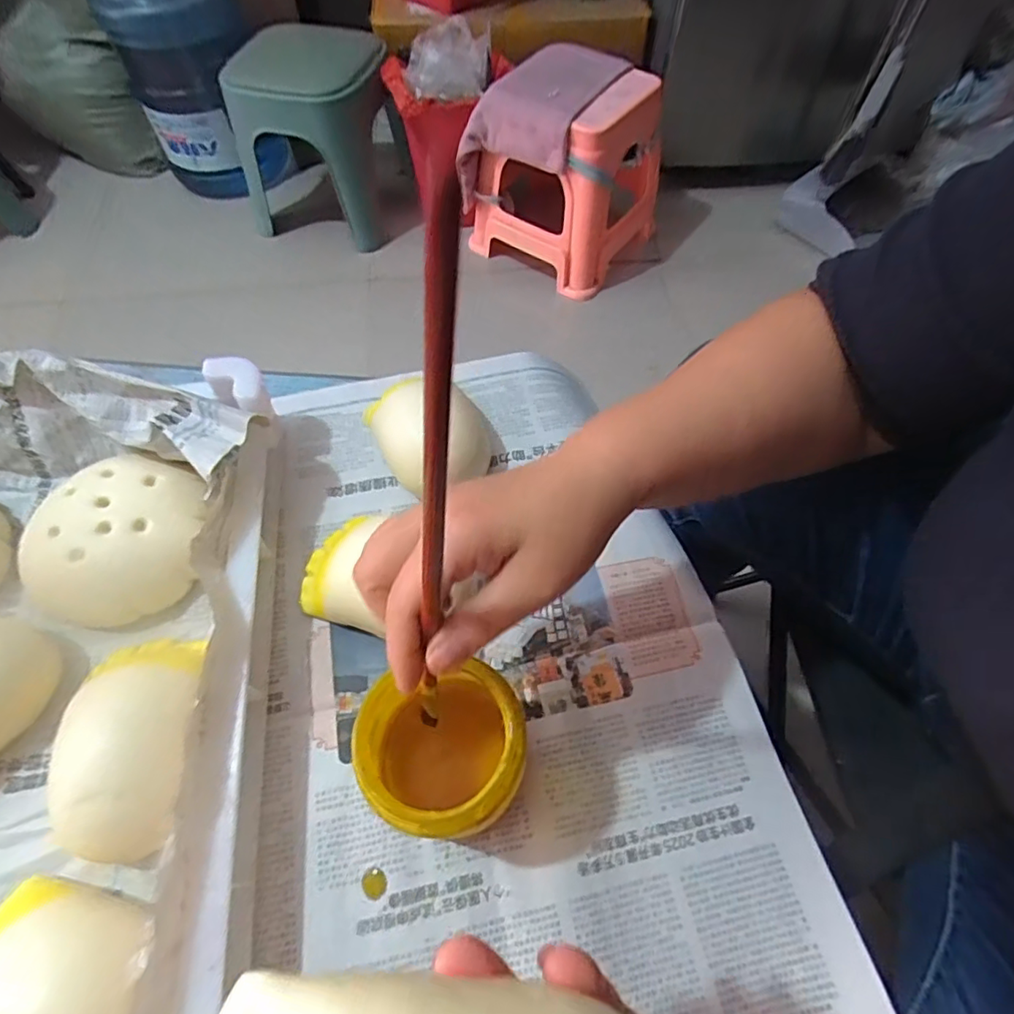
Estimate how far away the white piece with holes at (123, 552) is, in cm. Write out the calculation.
Endpoints: (20, 537), (197, 536)
Real span ≈ 12.2 cm
Apparent span = √((197 − 20)² + (537 − 536)²) = 177 px
Focal length ≈ 570 px
Depth = focal length × real span ÷ apparent span = 570 × 12.2 ÷ 177 = 39.3 cm
